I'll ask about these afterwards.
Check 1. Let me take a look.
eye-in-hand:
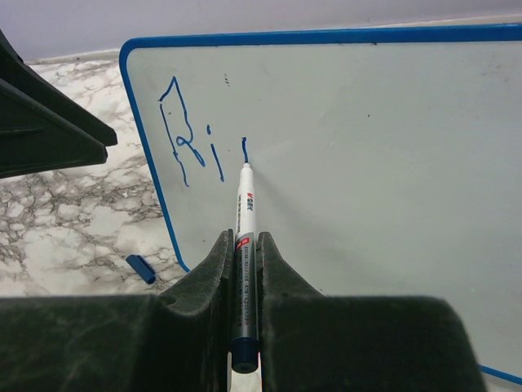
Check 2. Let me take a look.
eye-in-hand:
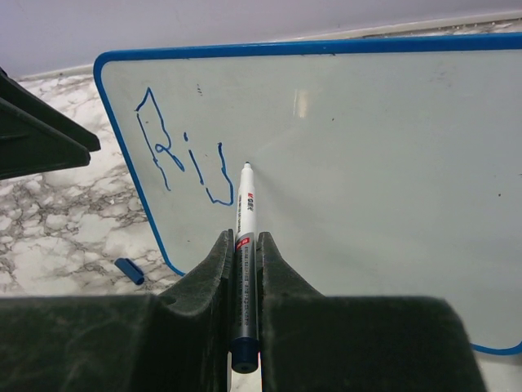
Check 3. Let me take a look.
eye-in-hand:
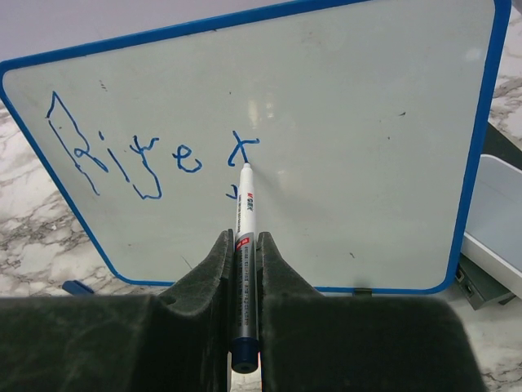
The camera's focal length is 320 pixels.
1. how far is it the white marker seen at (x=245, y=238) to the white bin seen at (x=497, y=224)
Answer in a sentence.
It's about 18.2 centimetres.
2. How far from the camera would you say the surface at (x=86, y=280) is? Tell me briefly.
About 35.3 centimetres.
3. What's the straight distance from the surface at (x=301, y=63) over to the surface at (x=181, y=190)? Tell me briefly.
Around 12.2 centimetres.
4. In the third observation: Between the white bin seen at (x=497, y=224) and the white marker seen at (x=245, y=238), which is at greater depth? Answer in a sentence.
The white bin is further.
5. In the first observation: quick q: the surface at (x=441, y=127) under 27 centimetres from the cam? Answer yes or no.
Yes
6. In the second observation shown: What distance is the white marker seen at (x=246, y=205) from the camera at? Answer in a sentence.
The depth is 16.0 centimetres.
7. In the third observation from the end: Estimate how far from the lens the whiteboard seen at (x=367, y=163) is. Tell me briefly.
Looks like 16.6 centimetres.
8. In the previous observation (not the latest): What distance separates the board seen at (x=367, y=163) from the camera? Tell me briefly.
About 17.9 centimetres.
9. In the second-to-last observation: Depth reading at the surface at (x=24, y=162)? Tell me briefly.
Somewhere near 19.7 centimetres.
